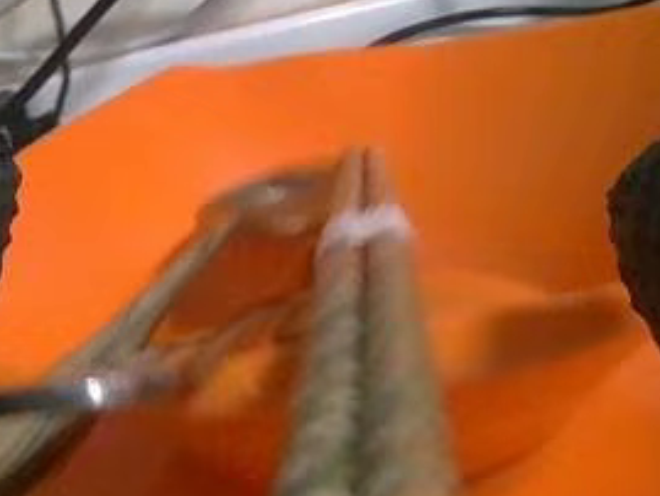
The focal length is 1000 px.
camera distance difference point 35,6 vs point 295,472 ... 15 inches.
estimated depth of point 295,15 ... 21 inches.
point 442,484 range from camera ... 3 inches.
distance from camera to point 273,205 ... 8 inches.
